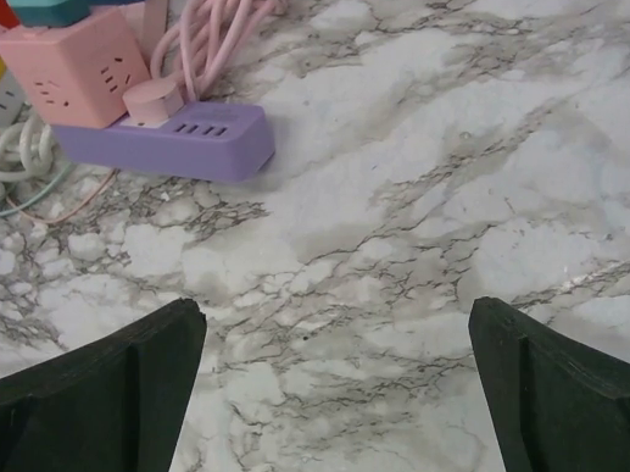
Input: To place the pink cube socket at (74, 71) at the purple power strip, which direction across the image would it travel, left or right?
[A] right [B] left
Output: A
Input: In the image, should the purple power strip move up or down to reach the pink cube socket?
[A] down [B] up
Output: B
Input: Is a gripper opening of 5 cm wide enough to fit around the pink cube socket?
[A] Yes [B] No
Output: B
